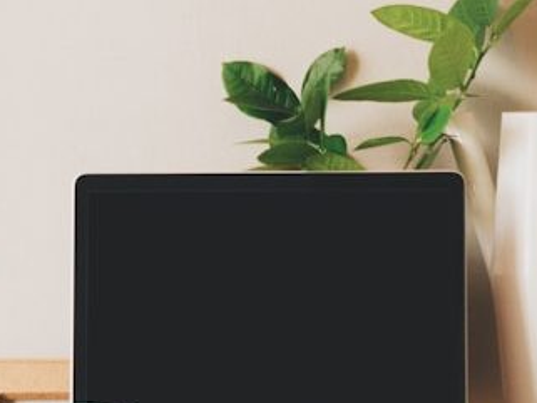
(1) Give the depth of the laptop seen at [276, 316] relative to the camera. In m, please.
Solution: ~1.95 m
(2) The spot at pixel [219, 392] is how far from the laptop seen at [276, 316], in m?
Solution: ~0.08 m
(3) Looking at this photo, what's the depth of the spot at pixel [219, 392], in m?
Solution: ~1.94 m
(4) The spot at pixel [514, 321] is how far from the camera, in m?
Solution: ~2.00 m
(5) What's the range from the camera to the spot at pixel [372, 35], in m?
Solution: ~2.13 m
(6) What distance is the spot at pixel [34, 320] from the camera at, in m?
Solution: ~2.14 m
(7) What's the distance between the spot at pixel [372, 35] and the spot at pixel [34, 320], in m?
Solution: ~0.39 m
